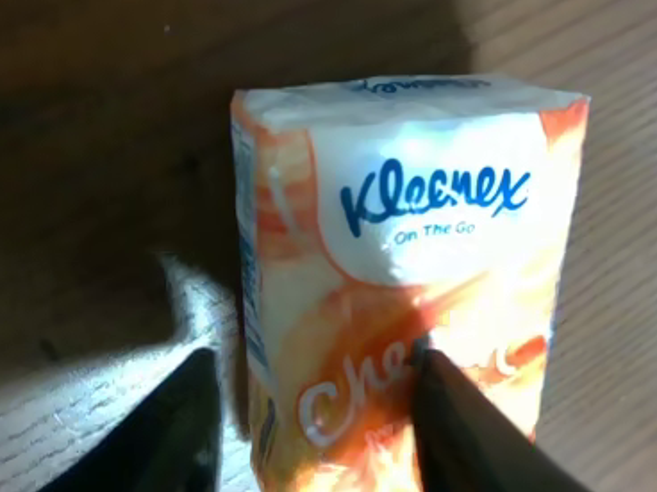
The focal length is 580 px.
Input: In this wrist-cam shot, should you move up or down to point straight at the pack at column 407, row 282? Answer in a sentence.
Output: Per the wrist feed, pointing the jaws at the pack at column 407, row 282 needs a move up.
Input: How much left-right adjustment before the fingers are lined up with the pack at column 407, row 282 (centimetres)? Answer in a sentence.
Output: In the left-right direction, the pack at column 407, row 282 is displaced from the claw by 1.4 centimeters to the right.
